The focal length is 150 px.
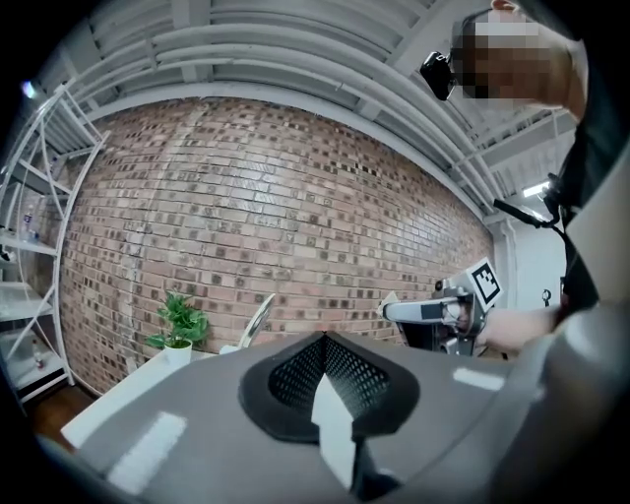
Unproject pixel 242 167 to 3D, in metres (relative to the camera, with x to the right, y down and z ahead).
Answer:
(-0.399, -0.457, 0.679)

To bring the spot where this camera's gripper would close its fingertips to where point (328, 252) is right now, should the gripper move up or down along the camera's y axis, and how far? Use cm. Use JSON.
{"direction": "up", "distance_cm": 5.8}

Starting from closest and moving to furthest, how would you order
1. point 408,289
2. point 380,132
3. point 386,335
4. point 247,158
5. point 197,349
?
point 197,349, point 247,158, point 386,335, point 408,289, point 380,132

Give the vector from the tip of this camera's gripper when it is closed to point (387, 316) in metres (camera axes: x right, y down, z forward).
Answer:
(0.091, 0.036, 0.080)

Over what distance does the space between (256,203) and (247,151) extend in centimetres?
34.7

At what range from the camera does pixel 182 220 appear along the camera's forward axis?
55.6cm

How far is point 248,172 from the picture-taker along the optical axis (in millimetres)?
686

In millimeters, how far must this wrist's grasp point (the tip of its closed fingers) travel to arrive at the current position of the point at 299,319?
624

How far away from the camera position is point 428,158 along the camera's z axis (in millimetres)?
1318

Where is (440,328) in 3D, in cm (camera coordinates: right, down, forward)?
(18.6, 11.4, 17.2)

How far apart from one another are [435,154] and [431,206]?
974 mm

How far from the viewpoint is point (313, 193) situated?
783mm

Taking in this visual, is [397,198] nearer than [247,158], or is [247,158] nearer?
[247,158]

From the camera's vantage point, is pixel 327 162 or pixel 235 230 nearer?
pixel 235 230

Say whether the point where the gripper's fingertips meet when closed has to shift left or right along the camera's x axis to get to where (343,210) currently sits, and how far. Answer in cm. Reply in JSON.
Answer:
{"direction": "right", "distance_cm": 13.9}

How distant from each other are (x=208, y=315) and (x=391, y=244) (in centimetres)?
108.3

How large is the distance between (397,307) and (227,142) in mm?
1076

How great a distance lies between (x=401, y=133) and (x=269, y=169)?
5.244 feet

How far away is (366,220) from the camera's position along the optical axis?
34.25 inches

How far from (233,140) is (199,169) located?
0.270 metres

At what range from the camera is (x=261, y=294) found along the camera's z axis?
0.633 metres

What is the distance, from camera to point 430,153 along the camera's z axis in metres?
1.384

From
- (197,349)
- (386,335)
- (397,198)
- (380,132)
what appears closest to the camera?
(197,349)

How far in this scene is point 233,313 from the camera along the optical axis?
0.583 m

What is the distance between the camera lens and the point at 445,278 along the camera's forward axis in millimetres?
1072

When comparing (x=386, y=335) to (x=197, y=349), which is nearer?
(x=197, y=349)

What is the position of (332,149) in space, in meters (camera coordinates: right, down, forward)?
(0.099, -0.701, 0.874)
